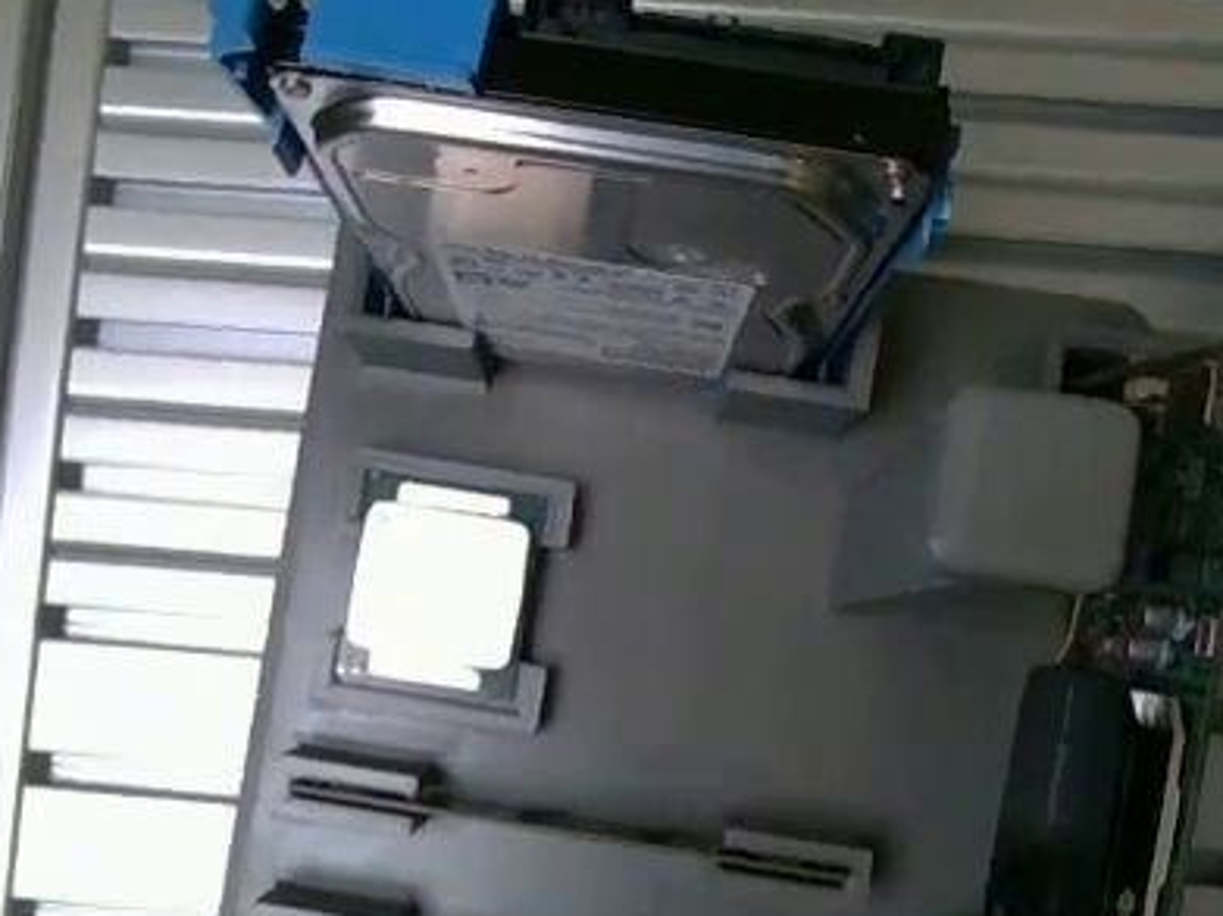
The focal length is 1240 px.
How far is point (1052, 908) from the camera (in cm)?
25.6
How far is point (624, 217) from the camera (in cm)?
20.3
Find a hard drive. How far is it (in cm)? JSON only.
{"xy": [595, 182], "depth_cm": 19.1}
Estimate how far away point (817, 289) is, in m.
0.223
